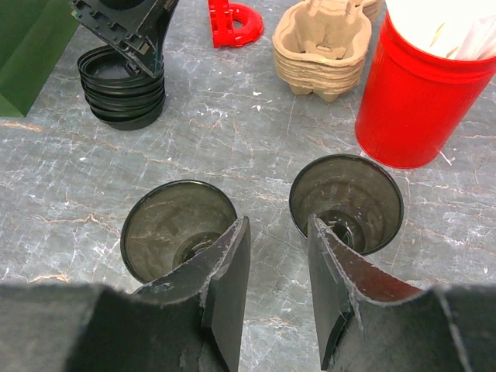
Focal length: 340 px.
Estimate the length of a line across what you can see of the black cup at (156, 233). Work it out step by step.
Physical size ~ 8.5 cm
Endpoints: (122, 257), (220, 191)
Apparent size = sqrt((220 - 122)**2 + (257 - 191)**2) = 118 px
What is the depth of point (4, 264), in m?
0.34
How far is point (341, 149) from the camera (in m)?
0.40
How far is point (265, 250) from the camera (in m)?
0.34
